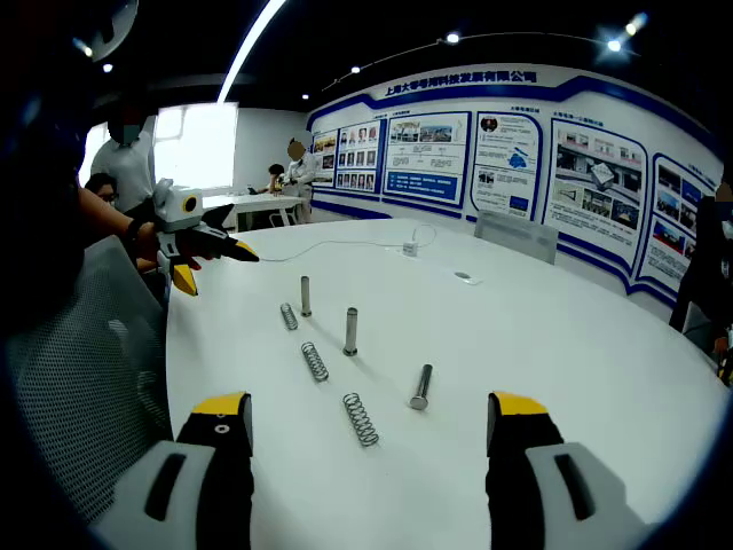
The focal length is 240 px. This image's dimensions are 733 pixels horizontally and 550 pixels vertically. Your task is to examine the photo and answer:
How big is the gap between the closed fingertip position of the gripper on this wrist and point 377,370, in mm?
132

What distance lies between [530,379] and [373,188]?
3280 millimetres

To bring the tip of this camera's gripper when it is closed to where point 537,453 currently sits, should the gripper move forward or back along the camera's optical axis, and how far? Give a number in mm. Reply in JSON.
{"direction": "back", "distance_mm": 77}

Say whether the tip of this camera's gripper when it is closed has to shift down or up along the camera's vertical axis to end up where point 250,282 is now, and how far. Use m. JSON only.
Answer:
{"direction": "up", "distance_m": 0.062}

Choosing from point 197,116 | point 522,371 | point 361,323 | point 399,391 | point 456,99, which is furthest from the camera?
point 197,116

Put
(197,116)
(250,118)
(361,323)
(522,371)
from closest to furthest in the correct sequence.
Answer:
1. (522,371)
2. (361,323)
3. (197,116)
4. (250,118)

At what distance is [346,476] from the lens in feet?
0.45

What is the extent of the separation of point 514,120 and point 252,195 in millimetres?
3192

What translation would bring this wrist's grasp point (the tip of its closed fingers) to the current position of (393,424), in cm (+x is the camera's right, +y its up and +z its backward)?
(1.6, -6.5, -6.2)

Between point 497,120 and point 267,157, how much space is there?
13.261 feet

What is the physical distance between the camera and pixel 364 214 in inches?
136.66

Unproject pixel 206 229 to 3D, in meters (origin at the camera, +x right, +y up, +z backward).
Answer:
(-0.263, 0.085, -0.316)

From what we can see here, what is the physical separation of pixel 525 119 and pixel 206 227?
2428 millimetres

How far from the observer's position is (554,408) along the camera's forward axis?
188 mm

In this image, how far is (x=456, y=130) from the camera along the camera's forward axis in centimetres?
202.3

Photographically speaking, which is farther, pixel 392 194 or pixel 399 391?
pixel 392 194

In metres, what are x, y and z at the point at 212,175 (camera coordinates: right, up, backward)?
(-2.856, 1.922, -3.358)

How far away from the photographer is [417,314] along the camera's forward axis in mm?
375

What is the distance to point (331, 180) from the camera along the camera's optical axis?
3.86 meters

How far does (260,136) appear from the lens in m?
3.67

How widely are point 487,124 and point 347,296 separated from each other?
2350 mm

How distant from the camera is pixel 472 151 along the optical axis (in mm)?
1983

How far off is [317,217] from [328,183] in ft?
2.38

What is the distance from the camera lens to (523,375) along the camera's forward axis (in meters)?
0.25

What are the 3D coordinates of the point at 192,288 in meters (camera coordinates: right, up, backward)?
(-0.206, -0.007, -0.225)

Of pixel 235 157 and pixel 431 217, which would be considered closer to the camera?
pixel 431 217

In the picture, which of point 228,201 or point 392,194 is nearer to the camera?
point 228,201
